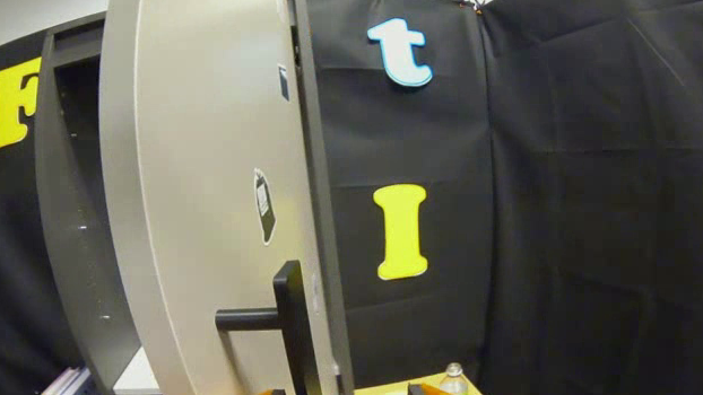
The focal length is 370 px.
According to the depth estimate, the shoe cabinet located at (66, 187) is 0.427 m from the camera.
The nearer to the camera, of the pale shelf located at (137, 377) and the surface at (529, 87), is the pale shelf located at (137, 377).
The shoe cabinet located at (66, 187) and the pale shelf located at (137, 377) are 0.344 m apart.
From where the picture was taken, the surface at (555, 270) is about 0.863 m away.
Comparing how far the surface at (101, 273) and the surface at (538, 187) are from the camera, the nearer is the surface at (101, 273).
